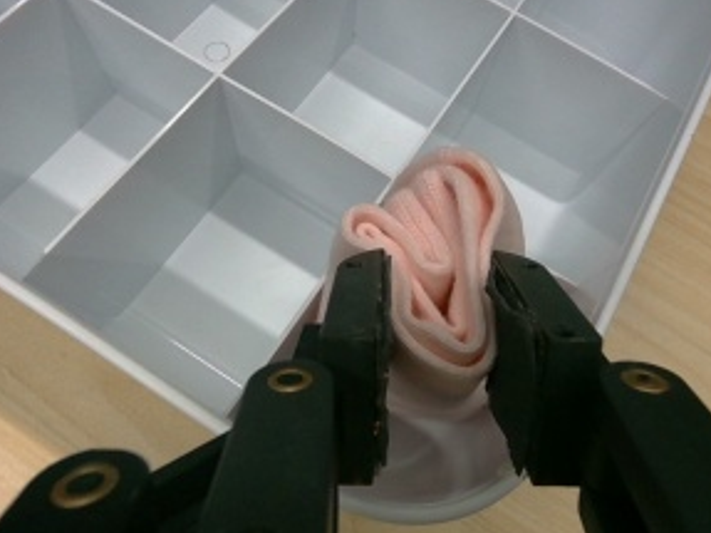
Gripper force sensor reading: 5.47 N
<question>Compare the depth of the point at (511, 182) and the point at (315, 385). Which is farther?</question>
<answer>point at (511, 182)</answer>
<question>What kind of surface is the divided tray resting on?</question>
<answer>A light wood-look surface</answer>
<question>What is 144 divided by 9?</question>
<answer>16</answer>
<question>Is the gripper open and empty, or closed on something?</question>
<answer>Closed on something</answer>
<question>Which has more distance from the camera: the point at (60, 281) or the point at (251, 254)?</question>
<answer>point at (251, 254)</answer>
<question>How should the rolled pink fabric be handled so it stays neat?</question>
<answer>Hold it with a gentle but steady squeeze so that it doesn't unroll.</answer>
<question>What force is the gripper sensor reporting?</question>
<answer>5.47 N</answer>
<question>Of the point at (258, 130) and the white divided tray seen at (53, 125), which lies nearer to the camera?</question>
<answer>point at (258, 130)</answer>
